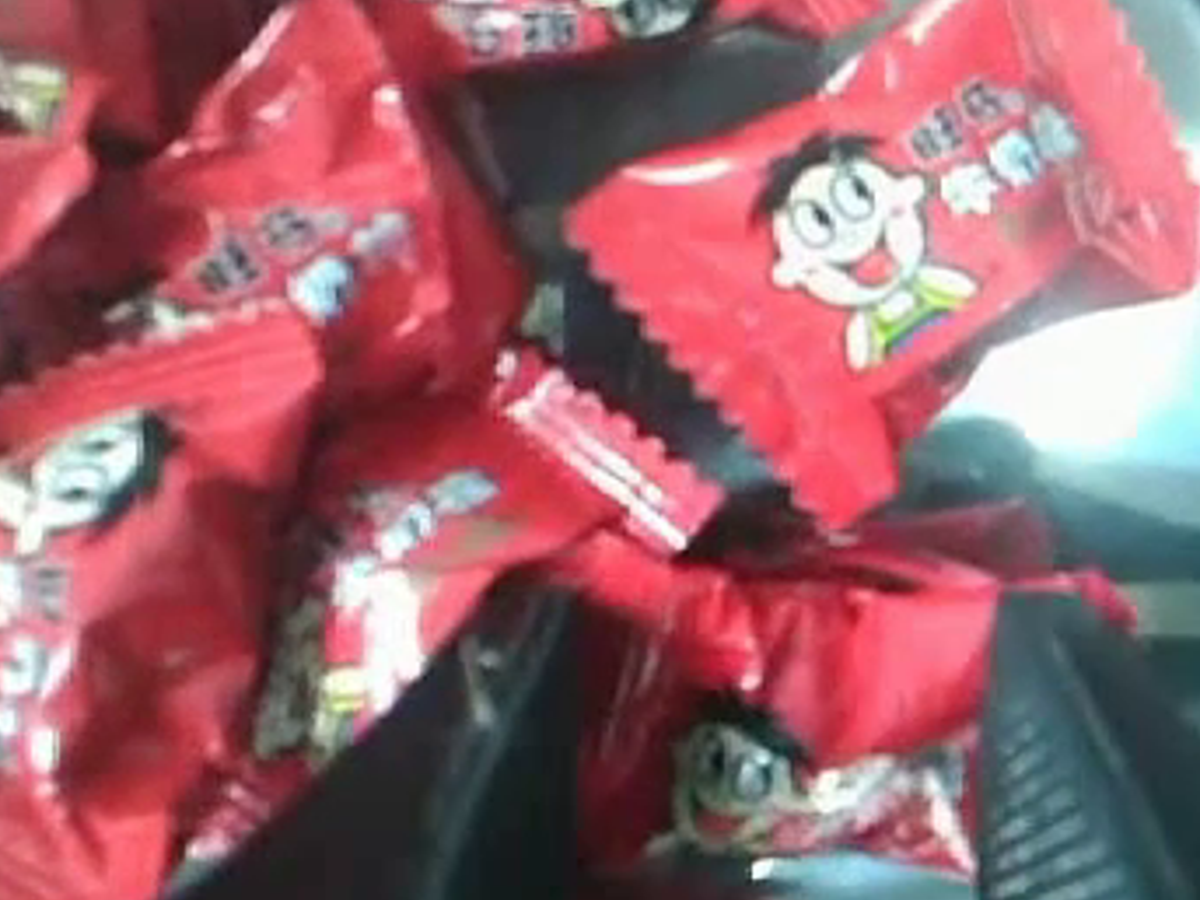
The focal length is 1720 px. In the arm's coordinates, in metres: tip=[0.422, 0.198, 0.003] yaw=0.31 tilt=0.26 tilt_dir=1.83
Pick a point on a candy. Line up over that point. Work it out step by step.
Candy: pixel (820, 257)
Spot straight below the gripper: (790, 708)
Gap right in the picture ≈ 0.001 m
Gap up in the picture ≈ 0.030 m
Picture right, in the arm's axes = (cos(yaw), sin(yaw)) = (cos(0.31), sin(0.31)) = (0.952, 0.305)
Picture up, in the arm's axes = (-sin(yaw), cos(yaw)) = (-0.305, 0.952)
Move = gap right × picture right + gap up × picture up = 0.001 × (0.952, 0.305) + 0.030 × (-0.305, 0.952) = (-0.008, 0.029) m
Goal = tip + move = (0.422, 0.198) + (-0.008, 0.029) = (0.414, 0.227) m
Length of the move = √((-0.008)² + 0.029²) = 0.030 m
Lined up before the move (within 0.02 m)? 0.030 ≥ 0.02, so no
